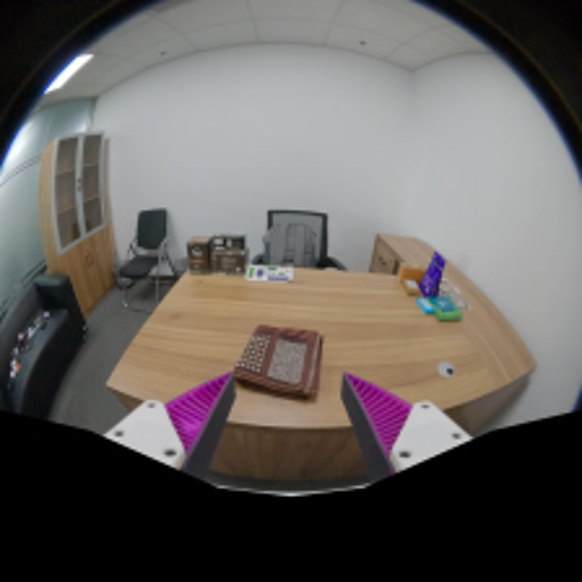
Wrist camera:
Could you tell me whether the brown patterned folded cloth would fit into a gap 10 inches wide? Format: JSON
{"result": true}
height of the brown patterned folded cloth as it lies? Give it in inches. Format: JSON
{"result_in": 2.1}
